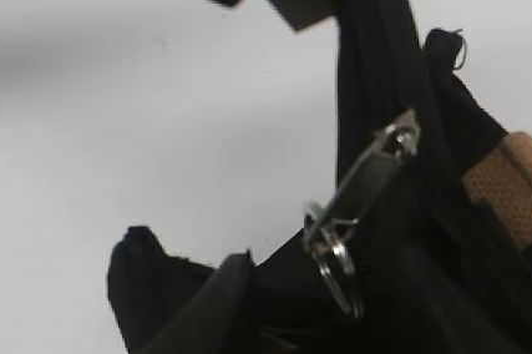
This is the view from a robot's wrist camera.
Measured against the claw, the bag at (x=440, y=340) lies right.
